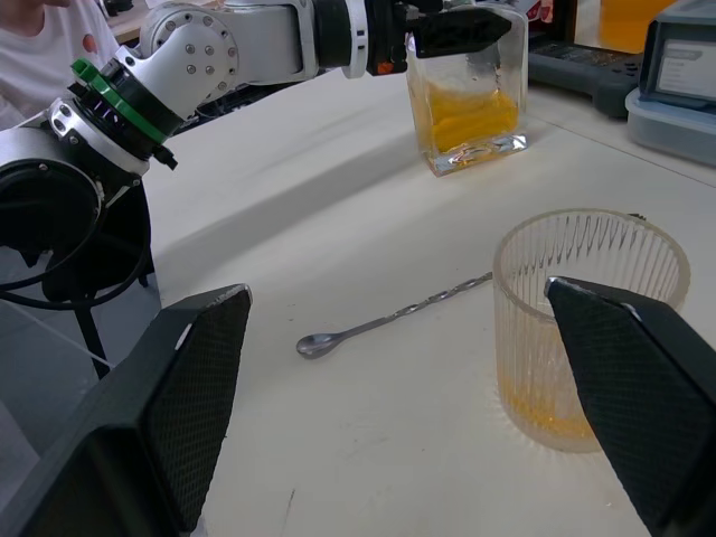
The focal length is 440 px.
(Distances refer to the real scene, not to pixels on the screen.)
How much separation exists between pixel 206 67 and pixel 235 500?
26.1 centimetres

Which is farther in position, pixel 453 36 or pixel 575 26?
pixel 575 26

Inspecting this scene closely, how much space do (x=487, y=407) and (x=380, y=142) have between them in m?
0.320

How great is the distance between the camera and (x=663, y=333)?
6.9 centimetres

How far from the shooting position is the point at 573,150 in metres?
0.389

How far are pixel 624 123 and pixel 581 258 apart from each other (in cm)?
26.9

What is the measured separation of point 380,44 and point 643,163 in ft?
0.754

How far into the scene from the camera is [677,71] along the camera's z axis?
33.0 cm

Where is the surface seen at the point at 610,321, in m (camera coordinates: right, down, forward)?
(0.045, 0.011, 0.079)

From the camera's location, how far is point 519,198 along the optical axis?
1.171 feet

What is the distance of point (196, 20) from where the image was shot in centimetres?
27.5

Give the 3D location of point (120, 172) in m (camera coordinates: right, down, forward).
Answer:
(-0.164, -0.062, 0.300)

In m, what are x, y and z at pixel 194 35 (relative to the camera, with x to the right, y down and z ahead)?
(-0.105, -0.144, 0.275)

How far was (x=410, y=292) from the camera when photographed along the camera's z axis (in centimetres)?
30.4

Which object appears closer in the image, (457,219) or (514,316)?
(514,316)

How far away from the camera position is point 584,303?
0.088 meters

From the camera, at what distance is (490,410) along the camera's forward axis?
0.755ft

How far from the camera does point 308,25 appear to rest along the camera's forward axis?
0.302 meters

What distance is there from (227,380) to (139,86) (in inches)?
10.35

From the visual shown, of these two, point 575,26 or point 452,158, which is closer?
point 452,158

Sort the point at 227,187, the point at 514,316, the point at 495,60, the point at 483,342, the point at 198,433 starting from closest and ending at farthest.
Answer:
the point at 198,433 < the point at 514,316 < the point at 483,342 < the point at 495,60 < the point at 227,187

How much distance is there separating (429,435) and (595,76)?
1.176ft

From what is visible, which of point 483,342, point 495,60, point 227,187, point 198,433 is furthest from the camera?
point 227,187
